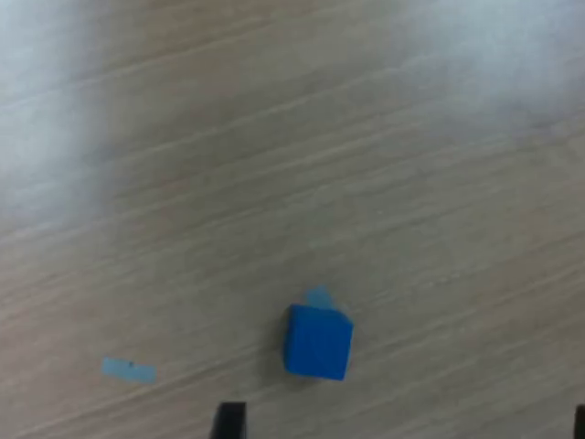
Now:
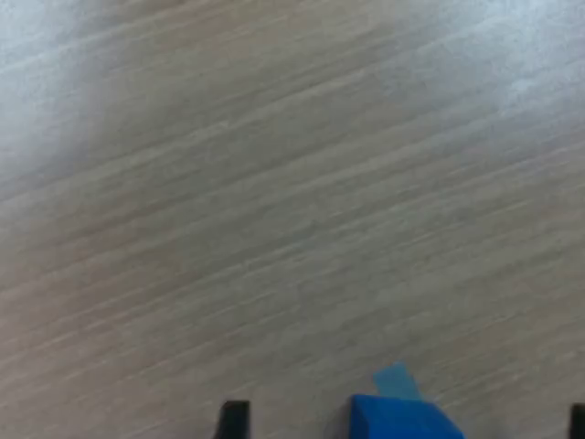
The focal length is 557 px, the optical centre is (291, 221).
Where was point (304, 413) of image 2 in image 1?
[259, 315]
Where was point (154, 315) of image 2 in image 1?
[165, 250]
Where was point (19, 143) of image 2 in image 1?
[79, 135]
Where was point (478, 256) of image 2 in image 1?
[373, 220]
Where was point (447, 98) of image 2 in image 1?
[358, 117]
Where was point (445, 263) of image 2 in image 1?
[352, 224]
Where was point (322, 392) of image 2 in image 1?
[271, 303]
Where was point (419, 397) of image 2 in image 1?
[332, 307]
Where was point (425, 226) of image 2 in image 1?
[341, 199]
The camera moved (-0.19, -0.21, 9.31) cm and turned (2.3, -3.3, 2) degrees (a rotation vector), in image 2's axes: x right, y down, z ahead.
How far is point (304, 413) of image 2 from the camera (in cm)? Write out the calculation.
In image 1: (259, 315)
Lens distortion: small
Corrected for the turn = (259, 315) rotated by (-2.3, 3.3, -2) degrees = (295, 339)
Parallax in y = 339 - 413 = -74 px
Pixels from centre = 339 - 221 = 118 px
Depth = (focal length * move down - pixels from centre * move ahead) / parallax = (557 * (-0.21) - 118 * 9.31) / (-74) = (-116.97 - 1098.58) / (-74) = -1215.55 / (-74) = 16.4 cm
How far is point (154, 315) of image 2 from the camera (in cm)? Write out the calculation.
In image 1: (165, 250)
Lens distortion: small
Corrected for the turn = (165, 250) rotated by (-2.3, 3.3, -2) degrees = (199, 276)
Parallax in x = 199 - 154 = 45 px
Pixels from centre = 199 - 291 = -92 px
Depth = (focal length * move right - pixels from centre * move ahead) / parallax = (557 * (-0.19) - (-92) * 9.31) / 45 = (-105.83 - (-856.52)) / 45 = 750.69 / 45 = 16.7 cm
